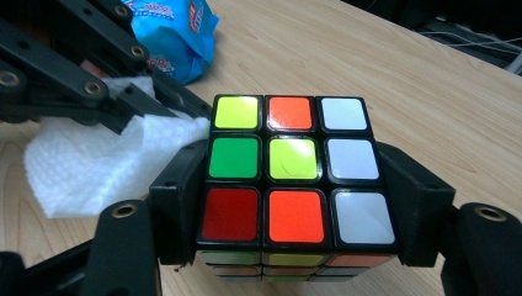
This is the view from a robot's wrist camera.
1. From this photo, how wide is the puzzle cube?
approx. 56 millimeters
